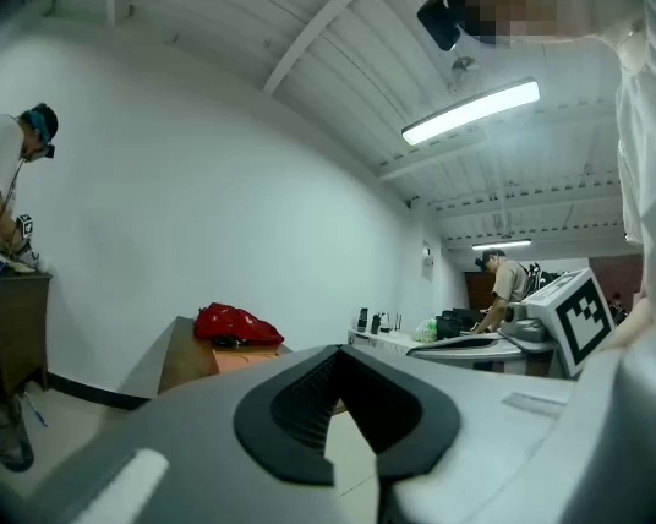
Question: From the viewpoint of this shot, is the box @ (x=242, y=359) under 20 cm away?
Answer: no

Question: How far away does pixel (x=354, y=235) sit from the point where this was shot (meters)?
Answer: approx. 1.907 m

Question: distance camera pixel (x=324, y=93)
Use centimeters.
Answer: approx. 136.6 cm

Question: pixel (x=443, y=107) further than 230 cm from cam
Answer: no

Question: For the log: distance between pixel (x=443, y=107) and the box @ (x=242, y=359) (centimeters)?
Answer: approx. 230.6 cm

